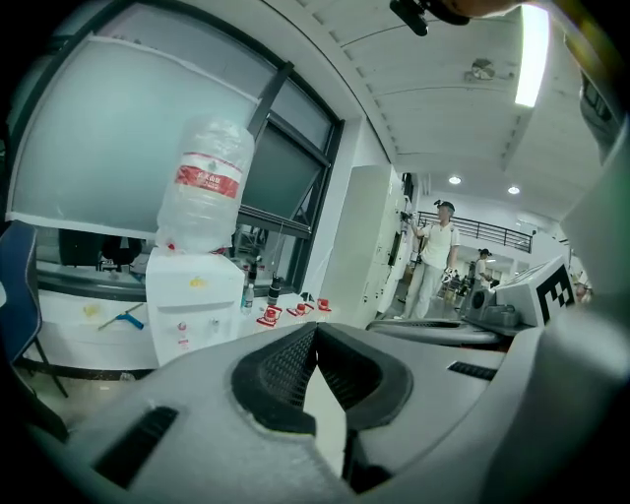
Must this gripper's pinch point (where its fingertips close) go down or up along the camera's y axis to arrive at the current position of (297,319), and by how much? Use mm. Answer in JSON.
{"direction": "down", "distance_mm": 449}

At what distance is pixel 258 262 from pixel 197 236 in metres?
1.164

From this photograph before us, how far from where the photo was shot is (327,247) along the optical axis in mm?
1485

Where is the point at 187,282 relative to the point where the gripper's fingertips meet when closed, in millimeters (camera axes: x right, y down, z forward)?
(-358, 36, 221)

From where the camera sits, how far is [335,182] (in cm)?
153.0

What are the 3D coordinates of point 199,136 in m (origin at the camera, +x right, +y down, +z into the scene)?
(-0.327, -0.323, 0.295)

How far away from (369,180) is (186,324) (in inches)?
62.03

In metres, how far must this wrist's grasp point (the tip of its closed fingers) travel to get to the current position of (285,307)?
1.281

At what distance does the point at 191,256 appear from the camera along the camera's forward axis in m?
0.390

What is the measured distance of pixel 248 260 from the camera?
55.41 inches

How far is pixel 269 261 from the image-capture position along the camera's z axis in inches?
63.69

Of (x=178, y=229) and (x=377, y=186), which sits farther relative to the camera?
(x=377, y=186)

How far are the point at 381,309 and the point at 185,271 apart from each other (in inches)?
85.50

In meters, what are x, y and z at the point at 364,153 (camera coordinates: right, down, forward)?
(0.607, -1.175, 1.566)

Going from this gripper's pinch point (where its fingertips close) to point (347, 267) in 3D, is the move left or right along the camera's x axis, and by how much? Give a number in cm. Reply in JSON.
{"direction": "right", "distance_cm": 29.1}

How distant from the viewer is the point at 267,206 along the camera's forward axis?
126.6 centimetres

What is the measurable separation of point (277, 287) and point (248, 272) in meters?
0.440

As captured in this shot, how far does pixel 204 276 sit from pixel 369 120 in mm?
2330

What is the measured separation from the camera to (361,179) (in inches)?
52.35

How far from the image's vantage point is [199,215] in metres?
0.361

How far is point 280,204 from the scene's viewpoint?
1367mm

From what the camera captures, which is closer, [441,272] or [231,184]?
[231,184]

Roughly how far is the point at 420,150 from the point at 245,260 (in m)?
3.062

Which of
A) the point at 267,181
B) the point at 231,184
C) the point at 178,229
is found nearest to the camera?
the point at 178,229

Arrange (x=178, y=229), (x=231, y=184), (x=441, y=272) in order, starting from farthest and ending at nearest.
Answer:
(x=441, y=272) → (x=231, y=184) → (x=178, y=229)

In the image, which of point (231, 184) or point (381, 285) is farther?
point (381, 285)

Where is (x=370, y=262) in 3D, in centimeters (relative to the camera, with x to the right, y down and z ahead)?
(46.2, 10.4, 117.9)
